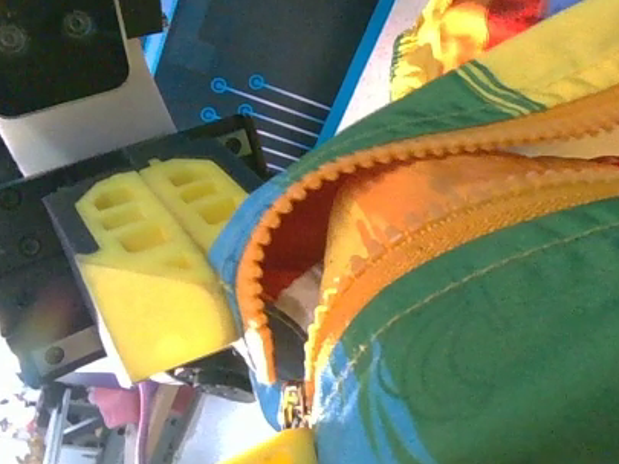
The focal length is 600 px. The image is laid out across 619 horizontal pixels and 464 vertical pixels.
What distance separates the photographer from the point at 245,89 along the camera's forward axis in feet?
2.29

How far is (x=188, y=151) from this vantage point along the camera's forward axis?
17.4 centimetres

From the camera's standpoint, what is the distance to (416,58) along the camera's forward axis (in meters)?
0.51

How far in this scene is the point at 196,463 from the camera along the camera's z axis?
820 millimetres

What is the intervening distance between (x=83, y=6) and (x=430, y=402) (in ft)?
0.48

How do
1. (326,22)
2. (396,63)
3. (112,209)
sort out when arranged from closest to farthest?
(112,209) → (396,63) → (326,22)

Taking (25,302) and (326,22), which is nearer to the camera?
(25,302)

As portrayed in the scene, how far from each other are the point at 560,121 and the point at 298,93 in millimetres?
638

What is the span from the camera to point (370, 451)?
0.07 meters

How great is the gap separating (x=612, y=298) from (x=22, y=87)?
6.14 inches

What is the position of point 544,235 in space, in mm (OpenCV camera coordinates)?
(33, 1, 83)

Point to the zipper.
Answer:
(520, 125)

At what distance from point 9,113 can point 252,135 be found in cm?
7.7

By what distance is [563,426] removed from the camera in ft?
0.21

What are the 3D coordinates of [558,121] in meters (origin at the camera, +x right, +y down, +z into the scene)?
(0.041, -0.018, 0.096)

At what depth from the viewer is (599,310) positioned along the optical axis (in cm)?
7.1

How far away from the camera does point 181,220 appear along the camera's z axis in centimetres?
14.4

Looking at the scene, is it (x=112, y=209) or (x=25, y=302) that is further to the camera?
(x=25, y=302)
